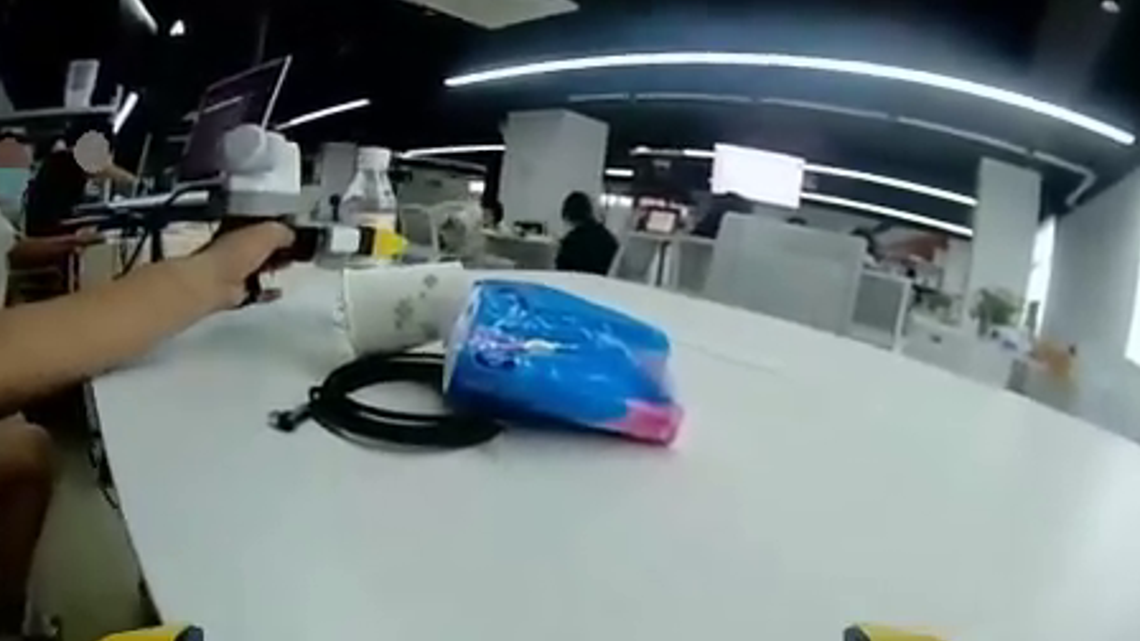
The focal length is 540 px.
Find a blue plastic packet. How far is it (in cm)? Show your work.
Pixel: (533, 349)
Edges: (452, 338), (667, 376)
Apparent size = √((667 − 452)² + (376 − 338)²) = 218 px
Real size ≈ 12.8 cm
Distance from the camera = focal length × real size / apparent size = 540 × 12.8 / 218 = 31.7 cm
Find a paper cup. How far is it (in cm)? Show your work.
Pixel: (398, 309)
Edges: (404, 265), (410, 347)
Apparent size = √((410 − 404)² + (347 − 265)²) = 82 px
Real size ≈ 5.8 cm
Distance from the camera = focal length × real size / apparent size = 540 × 5.8 / 82 = 38.2 cm
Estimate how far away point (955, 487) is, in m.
0.285
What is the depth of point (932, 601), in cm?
16.9
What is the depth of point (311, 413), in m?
0.293
